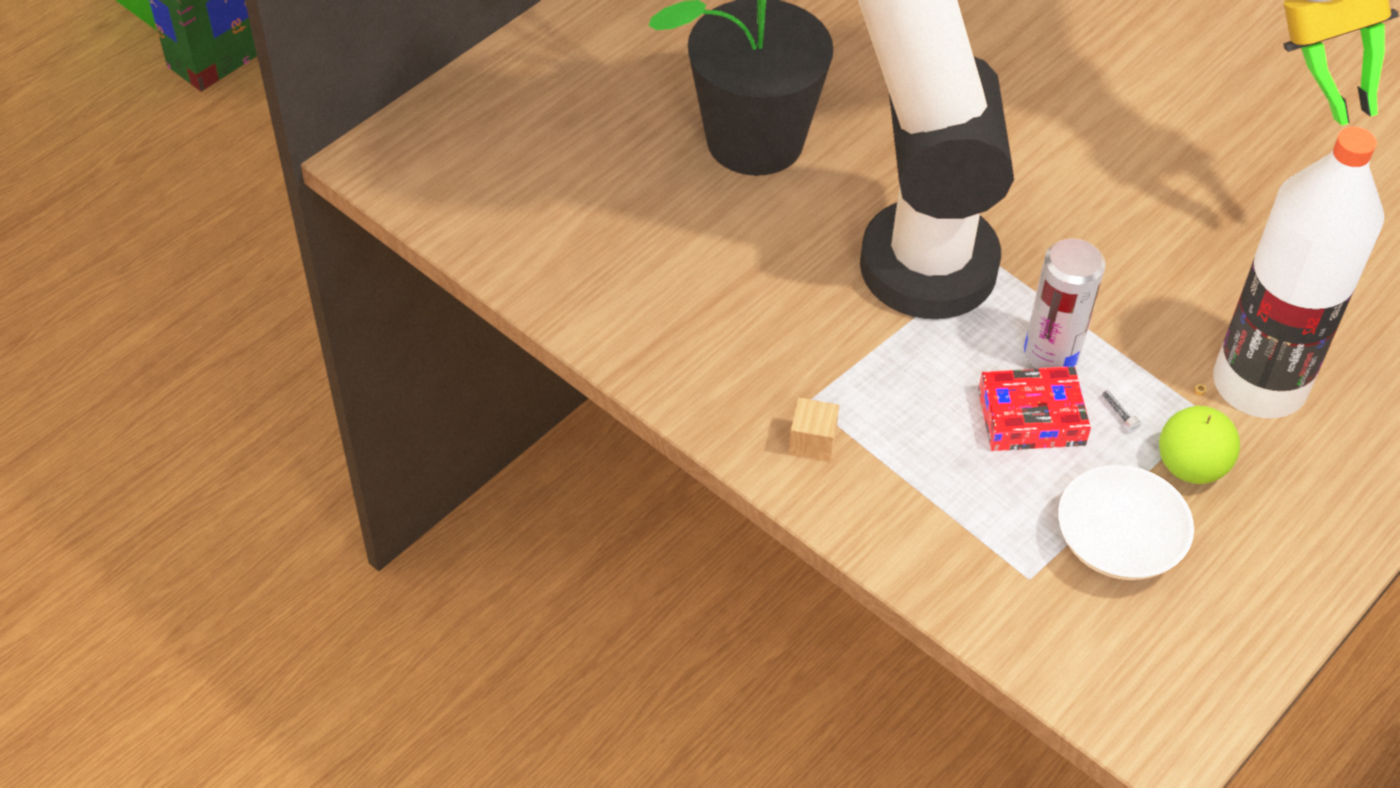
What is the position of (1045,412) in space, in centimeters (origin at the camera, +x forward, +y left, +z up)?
(172.3, -30.9, -1.7)

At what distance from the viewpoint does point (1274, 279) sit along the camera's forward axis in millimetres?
1635

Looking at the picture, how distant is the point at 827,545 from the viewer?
166.6 centimetres

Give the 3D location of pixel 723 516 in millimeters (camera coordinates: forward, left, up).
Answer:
(2585, -32, -164)

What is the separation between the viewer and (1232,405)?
176.7cm

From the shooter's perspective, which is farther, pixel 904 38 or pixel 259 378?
pixel 259 378

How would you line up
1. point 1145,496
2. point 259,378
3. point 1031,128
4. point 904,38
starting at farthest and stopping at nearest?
point 259,378 → point 1031,128 → point 1145,496 → point 904,38

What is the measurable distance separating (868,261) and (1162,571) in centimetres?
41.3

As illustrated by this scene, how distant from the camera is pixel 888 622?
1.648 m

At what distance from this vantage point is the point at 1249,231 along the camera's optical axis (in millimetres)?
1901

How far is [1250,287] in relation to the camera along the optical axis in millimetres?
1675

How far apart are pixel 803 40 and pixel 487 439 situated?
0.874m

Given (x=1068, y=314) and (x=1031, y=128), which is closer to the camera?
(x=1068, y=314)

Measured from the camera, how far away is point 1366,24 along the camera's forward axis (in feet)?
5.436

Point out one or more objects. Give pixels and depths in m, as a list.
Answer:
- cube [813,429]: 1.695 m
- bottle [1301,280]: 1.615 m

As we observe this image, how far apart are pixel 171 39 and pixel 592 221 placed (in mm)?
1389

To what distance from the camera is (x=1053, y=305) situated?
1.713 metres

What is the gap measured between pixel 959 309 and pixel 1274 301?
0.297 m
